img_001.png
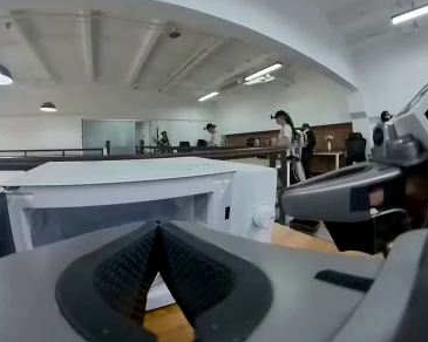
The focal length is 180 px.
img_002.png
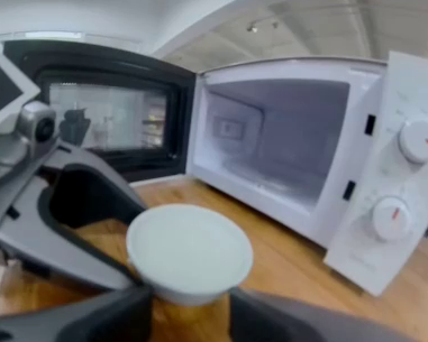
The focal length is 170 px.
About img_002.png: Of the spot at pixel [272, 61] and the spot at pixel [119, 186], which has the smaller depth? the spot at pixel [119, 186]
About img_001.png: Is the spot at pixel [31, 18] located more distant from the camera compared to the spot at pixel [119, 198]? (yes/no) yes
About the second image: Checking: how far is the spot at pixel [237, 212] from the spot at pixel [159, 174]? approximately 0.6ft
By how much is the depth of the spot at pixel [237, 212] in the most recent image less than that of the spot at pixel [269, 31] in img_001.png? 4.3ft
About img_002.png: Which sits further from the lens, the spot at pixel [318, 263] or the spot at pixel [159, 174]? the spot at pixel [159, 174]
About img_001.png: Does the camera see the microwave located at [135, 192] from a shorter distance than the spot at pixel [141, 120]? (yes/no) yes
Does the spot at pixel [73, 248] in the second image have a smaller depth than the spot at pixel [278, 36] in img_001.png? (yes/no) yes
